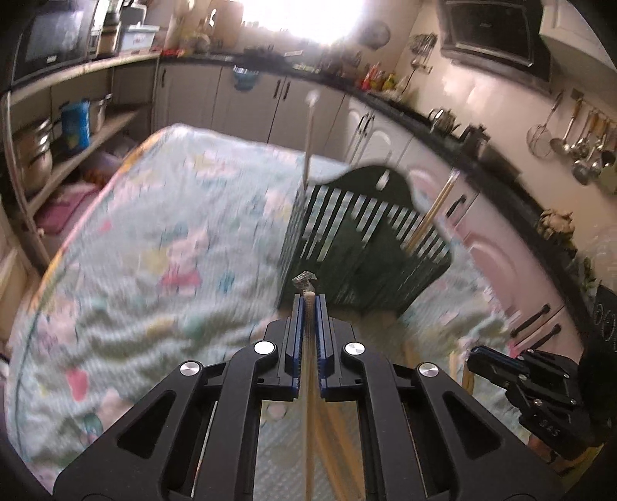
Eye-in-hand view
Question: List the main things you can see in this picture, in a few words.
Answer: Slotted basket, wooden sticks, patterned cloth, cabinets, hanging utensils

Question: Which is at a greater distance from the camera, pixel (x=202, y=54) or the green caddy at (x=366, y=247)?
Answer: Pixel (x=202, y=54)

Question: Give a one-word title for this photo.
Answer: Tabletop

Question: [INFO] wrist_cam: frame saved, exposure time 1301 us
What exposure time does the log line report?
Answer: The log line reports an exposure time of 1301 us.

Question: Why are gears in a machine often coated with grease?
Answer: Grease reduces friction and wear where the gear teeth rub against each other.

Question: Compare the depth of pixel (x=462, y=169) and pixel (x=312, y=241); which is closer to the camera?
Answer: Pixel (x=312, y=241)

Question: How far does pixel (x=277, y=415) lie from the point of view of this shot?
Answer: 17.2 centimetres

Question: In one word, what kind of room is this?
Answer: Kitchen

